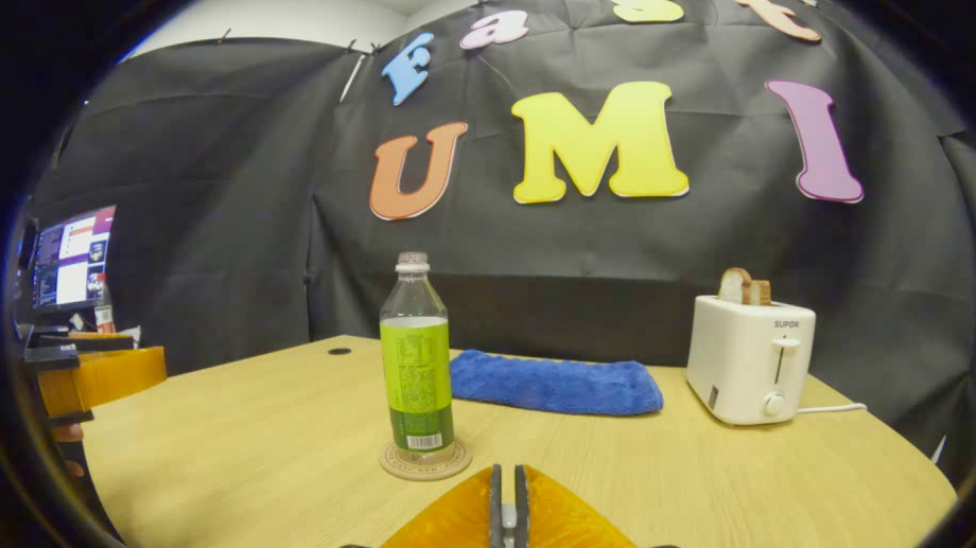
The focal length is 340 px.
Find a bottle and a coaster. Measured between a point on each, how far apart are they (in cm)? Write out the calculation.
Bottle: at (413, 318), depth ~ 25.3 cm
Coaster: at (399, 466), depth ~ 27.0 cm
Offset across the image ~ 15.6 cm
Depth offset = 27.0 - 25.3 = 1.7 cm
Straight-line distance = sqrt(offset across the image**2 + depth offset**2) = sqrt(15.6**2 + 1.7**2) = 15.7 cm
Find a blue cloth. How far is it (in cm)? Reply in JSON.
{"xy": [555, 387], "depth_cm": 47.1}
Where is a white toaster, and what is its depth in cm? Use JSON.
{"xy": [752, 339], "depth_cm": 31.5}
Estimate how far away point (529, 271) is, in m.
0.676
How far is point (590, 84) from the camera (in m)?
0.572
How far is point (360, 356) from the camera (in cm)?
66.8
